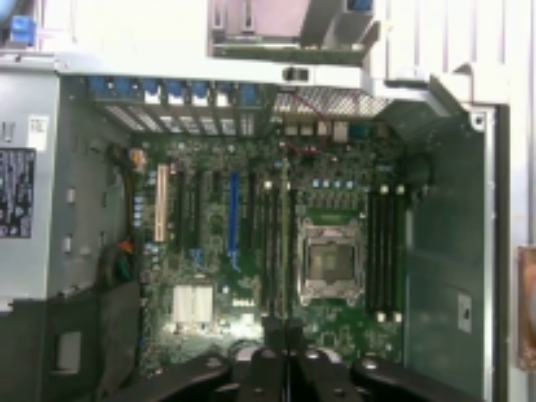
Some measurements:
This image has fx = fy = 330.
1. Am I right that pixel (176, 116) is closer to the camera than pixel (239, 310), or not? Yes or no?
yes
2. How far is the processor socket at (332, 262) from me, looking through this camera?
about 38.6 cm
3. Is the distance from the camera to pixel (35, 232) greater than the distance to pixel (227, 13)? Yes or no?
no
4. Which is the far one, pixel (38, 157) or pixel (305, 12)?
pixel (305, 12)
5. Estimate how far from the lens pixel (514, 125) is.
about 43.3 cm
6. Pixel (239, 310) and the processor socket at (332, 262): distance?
about 12.2 cm
